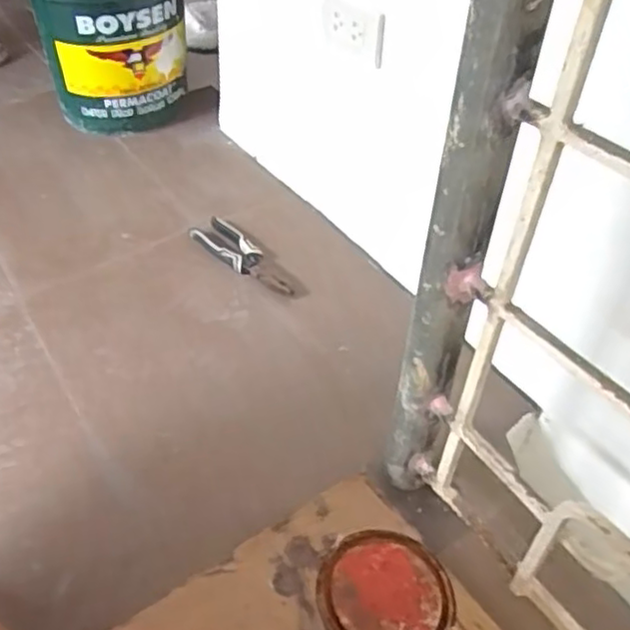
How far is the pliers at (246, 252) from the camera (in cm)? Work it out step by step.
Opposite edges: (208, 226), (298, 297)
Real size across the view ≈ 16.9 cm
Size in pixels = sqrt((298 - 208)^2 + (297 - 226)^2) = 115 px
Focal length ≈ 680 px
Depth = focal length * real size / size in pixels = 680 * 16.9 / 115 = 99.9 cm
